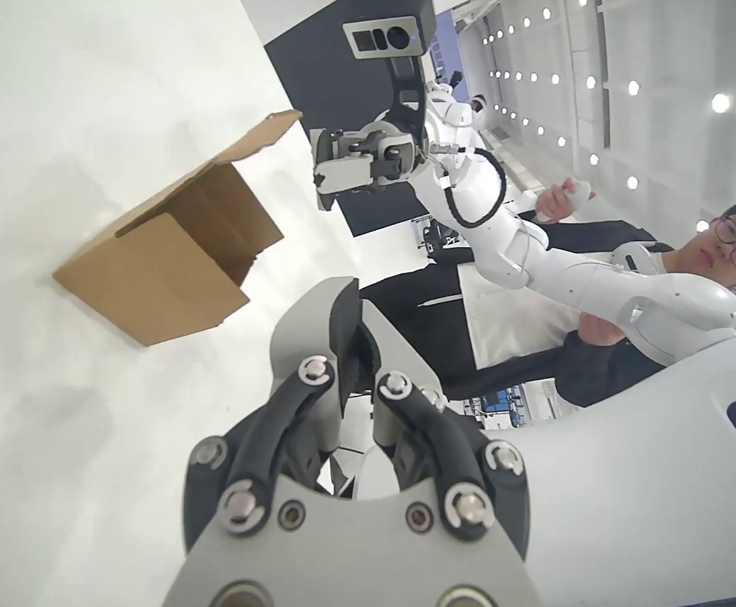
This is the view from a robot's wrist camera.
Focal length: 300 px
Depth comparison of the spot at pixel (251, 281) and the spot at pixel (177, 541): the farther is the spot at pixel (251, 281).
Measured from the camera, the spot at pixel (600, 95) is 4.774 meters away.
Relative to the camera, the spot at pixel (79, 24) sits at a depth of 0.218 meters.
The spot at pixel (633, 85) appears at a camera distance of 4.234 meters.
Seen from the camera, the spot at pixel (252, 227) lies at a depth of 0.232 meters.
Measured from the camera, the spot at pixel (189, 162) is 0.309 meters away.
